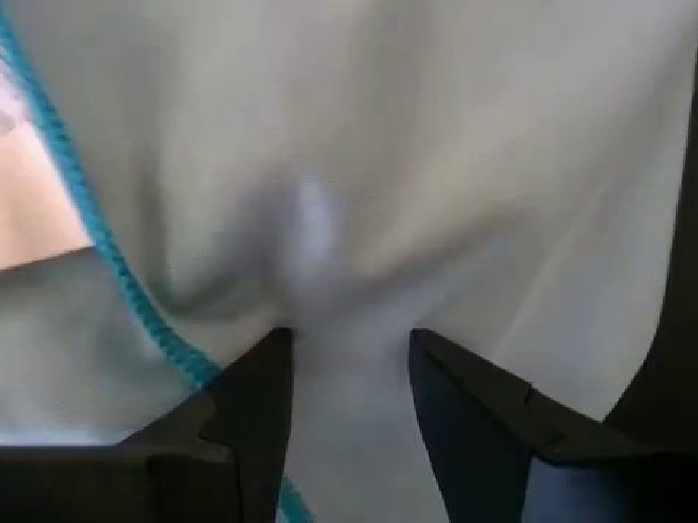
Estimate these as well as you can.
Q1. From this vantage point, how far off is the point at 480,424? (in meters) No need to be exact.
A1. approximately 0.07m

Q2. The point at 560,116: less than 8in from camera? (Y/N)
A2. Y

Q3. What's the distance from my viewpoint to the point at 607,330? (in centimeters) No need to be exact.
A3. approximately 13cm

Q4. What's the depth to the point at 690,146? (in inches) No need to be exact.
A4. approximately 5in

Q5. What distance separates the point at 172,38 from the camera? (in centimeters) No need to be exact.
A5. approximately 12cm

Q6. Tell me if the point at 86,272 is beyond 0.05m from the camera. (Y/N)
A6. Y

